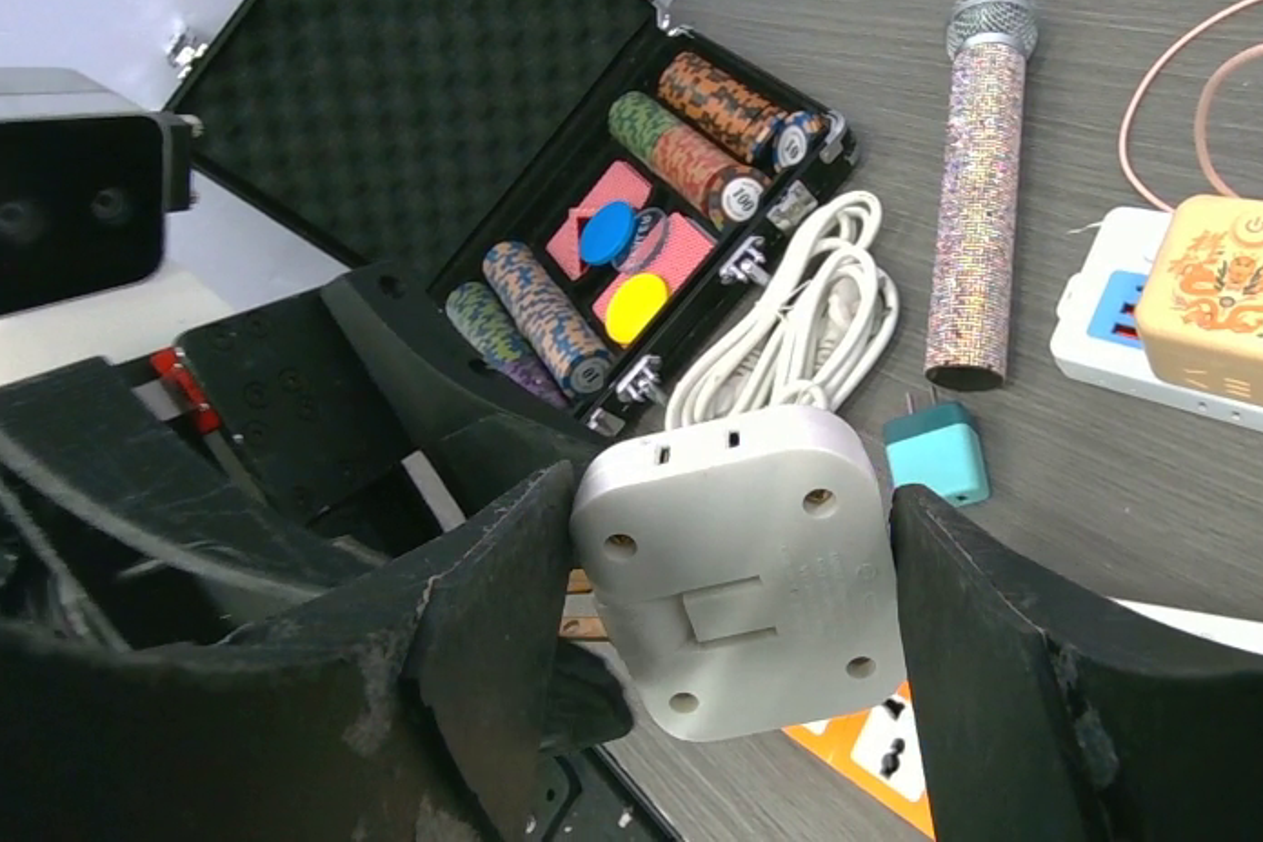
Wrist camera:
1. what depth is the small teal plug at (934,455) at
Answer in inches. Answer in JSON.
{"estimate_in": 14.5}
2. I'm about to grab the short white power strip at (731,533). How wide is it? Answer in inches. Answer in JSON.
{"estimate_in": 2.2}
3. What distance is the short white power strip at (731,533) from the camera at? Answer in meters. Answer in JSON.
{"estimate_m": 0.137}
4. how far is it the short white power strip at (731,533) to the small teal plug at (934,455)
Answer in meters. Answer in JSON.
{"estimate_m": 0.247}
